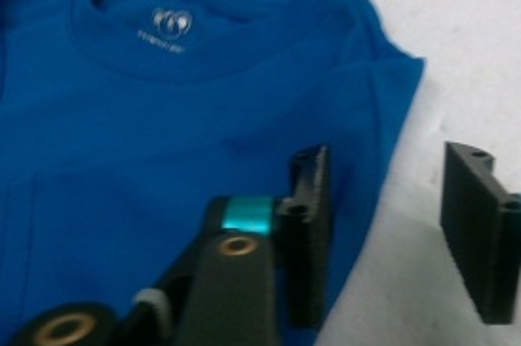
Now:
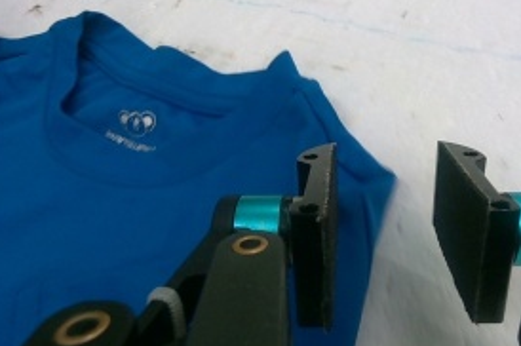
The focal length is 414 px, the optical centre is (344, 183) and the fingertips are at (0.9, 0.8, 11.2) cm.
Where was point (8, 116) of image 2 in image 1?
[35, 13]
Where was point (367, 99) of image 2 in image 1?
[410, 14]
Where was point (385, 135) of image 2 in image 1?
[427, 46]
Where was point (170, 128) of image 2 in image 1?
[206, 29]
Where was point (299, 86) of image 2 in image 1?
out of view
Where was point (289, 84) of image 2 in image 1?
out of view
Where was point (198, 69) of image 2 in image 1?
out of view
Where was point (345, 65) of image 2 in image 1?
out of view
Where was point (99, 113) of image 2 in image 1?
[134, 10]
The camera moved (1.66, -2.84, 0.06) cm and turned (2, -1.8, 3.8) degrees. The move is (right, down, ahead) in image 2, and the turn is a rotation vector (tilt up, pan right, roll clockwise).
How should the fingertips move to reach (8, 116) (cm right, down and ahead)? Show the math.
Same point in image 1: (35, 13)
Lens distortion: small
With the camera's turn undone = (35, 13) rotated by (-2, 1.8, -3.8) degrees = (49, 53)
Parallax in y = 53 − 116 = -63 px
Pixels from centre = 53 − 183 = -130 px
Depth = (focal length × move down − pixels from centre × move ahead) ÷ parallax = (414 × (-2.84) − (-130) × 0.06) ÷ (-63) = (-1175.76 − (-7.8)) ÷ (-63) = -1167.96 ÷ (-63) = 18.5 cm
Right of the camera ≈ -15.2 cm
Down from the camera ≈ -3.0 cm
From the fingertips = (right, down, depth) − fingertips = (-15.2, -3.0, 18.5) − (0.9, 0.8, 11.2) = (-16.1, -3.8, 7.3) cm
Between the fingers? no
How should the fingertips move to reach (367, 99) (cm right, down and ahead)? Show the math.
Same point in image 1: (410, 14)
Lens distortion: small
With the camera's turn undone = (410, 14) rotated by (-2, 1.8, -3.8) degrees = (412, 25)
Parallax in y = 25 − 99 = -74 px
Pixels from centre = 25 − 183 = -158 px
Depth = (focal length × move down − pixels from centre × move ahead) ÷ parallax = (414 × (-2.84) − (-158) × 0.06) ÷ (-74) = (-1175.76 − (-9.48)) ÷ (-74) = -1166.28 ÷ (-74) = 15.8 cm
Right of the camera = (x − centre x) × depth ÷ focal length = (367 − 344) × 15.8 ÷ 414 = 0.9 cm
Down from the camera = (y − centre y) × depth ÷ focal length = (99 − 183) × 15.8 ÷ 414 = -3.2 cm
From the fingertips = (right, down, depth) − fingertips = (0.9, -3.2, 15.8) − (0.9, 0.8, 11.2) = (0.0, -4.0, 4.6) cm
Between the fingers? no
